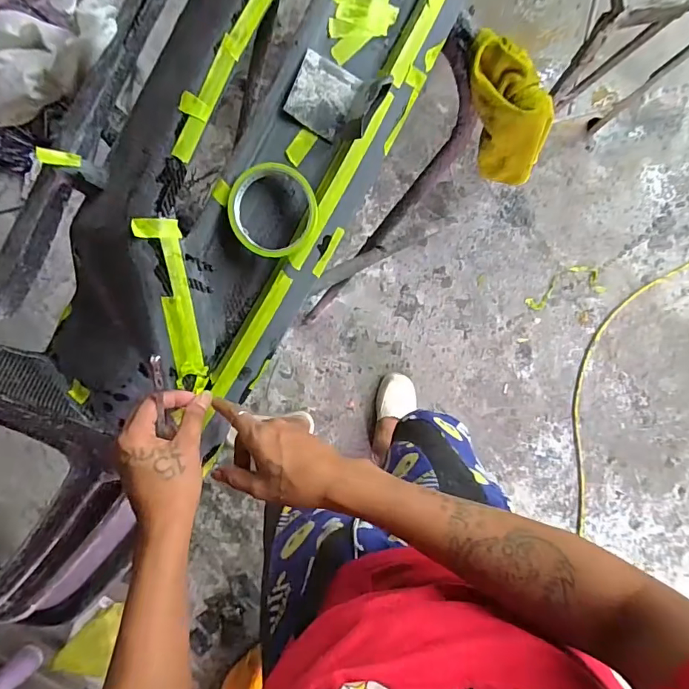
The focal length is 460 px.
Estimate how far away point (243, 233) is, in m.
0.444
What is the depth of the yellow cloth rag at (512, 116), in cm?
58.0
